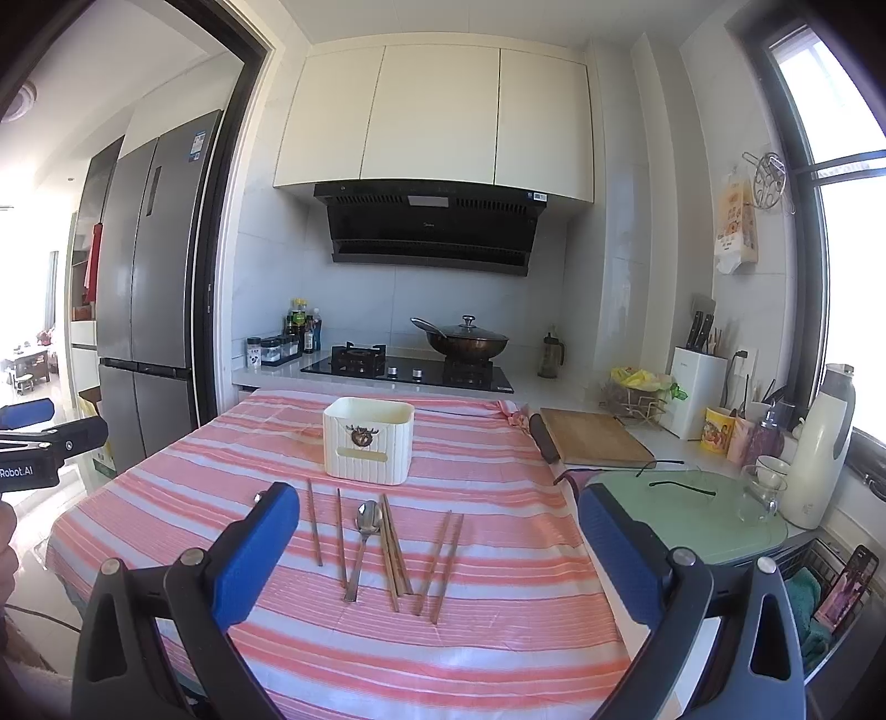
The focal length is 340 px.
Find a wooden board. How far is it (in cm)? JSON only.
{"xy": [586, 438], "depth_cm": 70.0}
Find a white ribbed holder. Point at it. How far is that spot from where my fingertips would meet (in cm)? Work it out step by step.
Where the fingertips would meet: at (440, 476), depth ≈ 12.9 cm
White ribbed holder: at (367, 436), depth ≈ 58.7 cm
Ahead = object depth − fingertip depth = 58.7 − 12.9 = 45.8 cm
Right of the fingertips ≈ -12.5 cm
Down from the fingertips ≈ 5.7 cm
Distance = √(ahead² + right² + down²) = √(45.8² + (-12.5)² + 5.7²) = 47.8 cm
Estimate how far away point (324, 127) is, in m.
1.029
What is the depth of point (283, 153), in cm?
106.2
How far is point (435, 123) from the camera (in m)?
1.012
